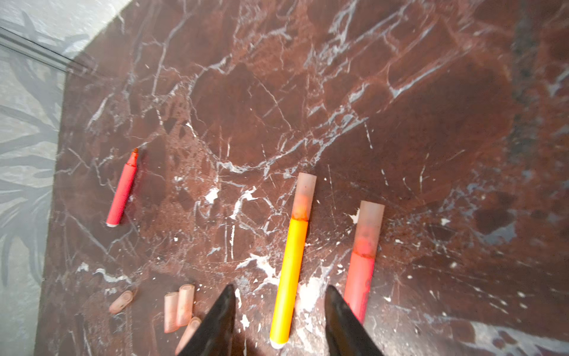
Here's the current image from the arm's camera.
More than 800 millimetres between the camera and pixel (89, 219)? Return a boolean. False
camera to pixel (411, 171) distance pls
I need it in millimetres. 140 millimetres
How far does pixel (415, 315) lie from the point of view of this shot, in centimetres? 13.1 centimetres
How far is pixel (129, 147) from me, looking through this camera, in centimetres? 33.3 centimetres
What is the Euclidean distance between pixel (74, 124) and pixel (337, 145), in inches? 24.0 inches
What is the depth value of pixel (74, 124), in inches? 18.4 inches
